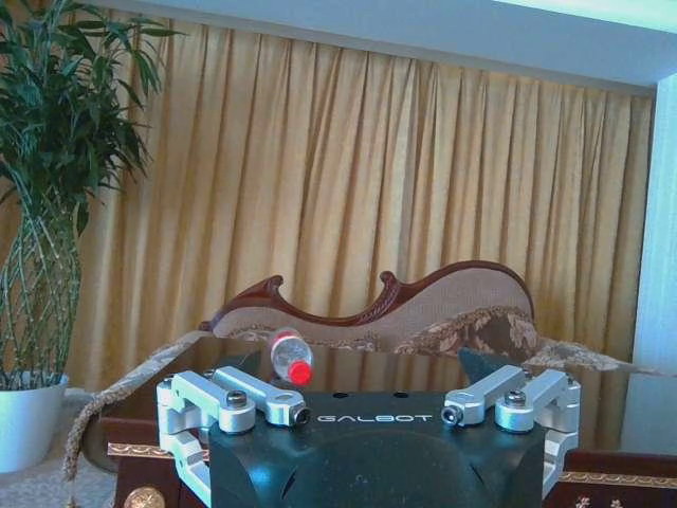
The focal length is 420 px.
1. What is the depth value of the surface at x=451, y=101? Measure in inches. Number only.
106.8
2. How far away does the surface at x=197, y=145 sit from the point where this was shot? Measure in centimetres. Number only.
251.8
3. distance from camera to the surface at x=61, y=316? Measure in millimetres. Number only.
1840
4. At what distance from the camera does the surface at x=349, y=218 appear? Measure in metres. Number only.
2.656
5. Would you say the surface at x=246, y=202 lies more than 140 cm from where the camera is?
yep
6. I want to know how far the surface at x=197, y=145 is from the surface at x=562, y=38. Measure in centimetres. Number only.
209.9
